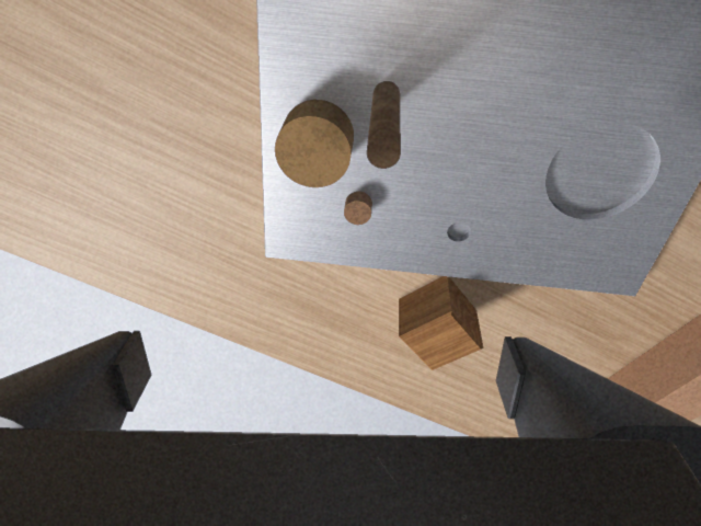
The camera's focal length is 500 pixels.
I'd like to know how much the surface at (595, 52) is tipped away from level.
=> 0°
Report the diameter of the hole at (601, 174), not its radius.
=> 0.041 metres
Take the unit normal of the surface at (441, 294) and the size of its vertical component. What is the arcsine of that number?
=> 0°
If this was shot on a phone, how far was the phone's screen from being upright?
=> 52°
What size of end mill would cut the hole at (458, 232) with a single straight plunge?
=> 0.010 metres
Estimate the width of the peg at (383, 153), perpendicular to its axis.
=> 0.010 metres
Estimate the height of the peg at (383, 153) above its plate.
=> 0.048 metres
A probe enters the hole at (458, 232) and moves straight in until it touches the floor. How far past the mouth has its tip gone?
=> 0.004 metres
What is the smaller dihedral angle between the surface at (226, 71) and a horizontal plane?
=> 0°
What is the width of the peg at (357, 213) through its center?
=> 0.011 metres
